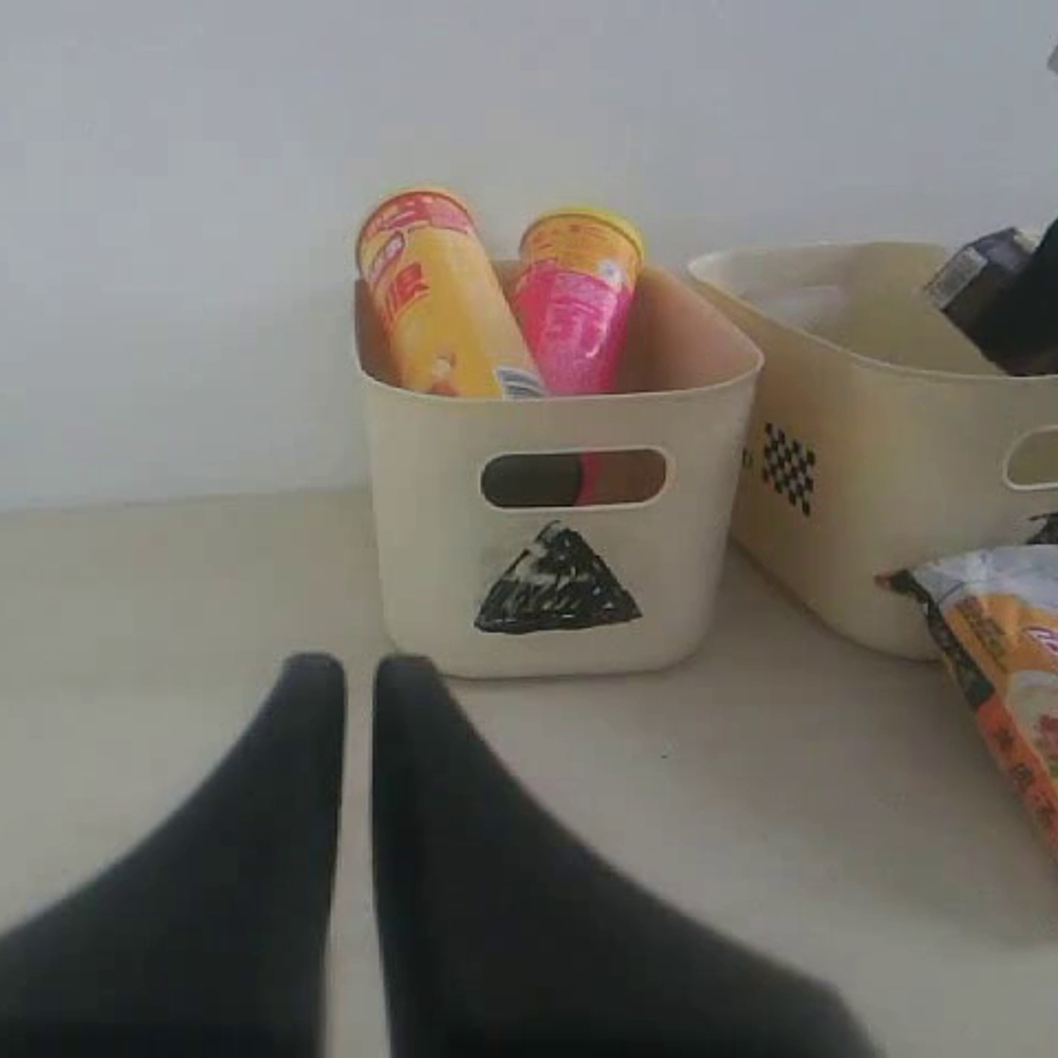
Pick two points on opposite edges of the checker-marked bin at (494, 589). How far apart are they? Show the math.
Physical span ≈ 15.4 cm
Edge pixels: (373, 484), (736, 465)
Apparent span = √((736 − 373)² + (484 − 465)²) = 363 px
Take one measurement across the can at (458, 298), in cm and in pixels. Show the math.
Physical span ≈ 6.2 cm
Edge pixels: (384, 330), (498, 282)
Apparent span = √((498 − 384)² + (330 − 282)²) = 124 px
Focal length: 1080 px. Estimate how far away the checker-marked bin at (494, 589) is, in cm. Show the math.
Distance = focal length × physical span / apparent span = 1080 × 15.4 / 363 = 45.8 cm
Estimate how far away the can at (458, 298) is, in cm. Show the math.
Distance = focal length × physical span / apparent span = 1080 × 6.2 / 124 = 54.0 cm
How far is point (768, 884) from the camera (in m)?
0.382
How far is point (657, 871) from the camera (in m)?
0.390
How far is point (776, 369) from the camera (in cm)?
52.1
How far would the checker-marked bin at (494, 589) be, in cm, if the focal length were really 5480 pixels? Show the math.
Distance = focal length × physical span / apparent span = 5480 × 15.4 / 363 = 232.5 cm
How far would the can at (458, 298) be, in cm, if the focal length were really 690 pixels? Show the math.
Distance = focal length × physical span / apparent span = 690 × 6.2 / 124 = 34.5 cm
